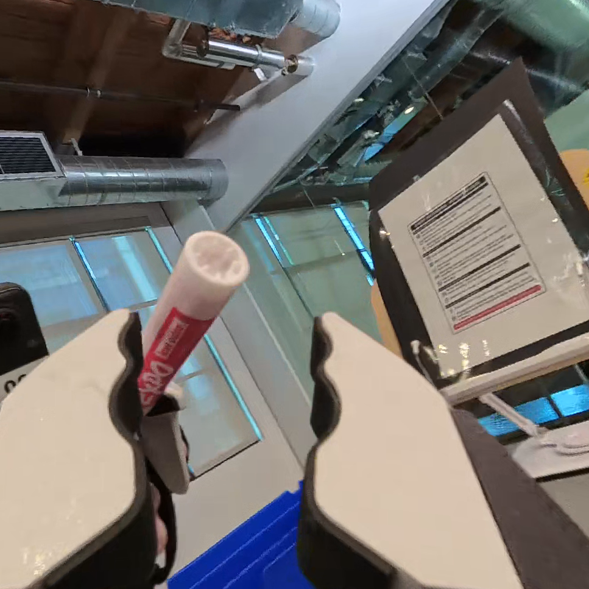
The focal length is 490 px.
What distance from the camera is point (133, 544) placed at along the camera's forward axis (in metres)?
0.07

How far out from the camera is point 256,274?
4.28 m

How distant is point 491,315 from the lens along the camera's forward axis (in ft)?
2.19

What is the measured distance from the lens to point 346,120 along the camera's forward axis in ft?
13.80

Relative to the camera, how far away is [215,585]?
599 millimetres

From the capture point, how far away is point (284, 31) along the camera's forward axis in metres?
3.47

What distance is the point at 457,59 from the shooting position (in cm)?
457.9

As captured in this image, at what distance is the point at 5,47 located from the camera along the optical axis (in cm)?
274.7
